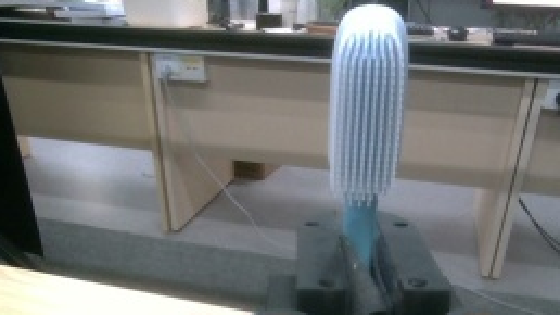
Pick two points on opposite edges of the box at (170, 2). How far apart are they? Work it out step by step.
True span ≈ 24.6 cm
Edge pixels: (122, 2), (205, 2)
Span in pixels = 205 - 122 = 83 px
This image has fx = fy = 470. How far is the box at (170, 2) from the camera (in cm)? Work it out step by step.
Depth = focal length * true span / span in pixels = 470 * 24.6 / 83 = 139.3 cm
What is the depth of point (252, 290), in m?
1.482
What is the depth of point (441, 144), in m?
1.400
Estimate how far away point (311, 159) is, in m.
1.515
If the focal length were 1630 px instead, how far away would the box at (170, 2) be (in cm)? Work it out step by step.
Depth = focal length * true span / span in pixels = 1630 * 24.6 / 83 = 483.1 cm
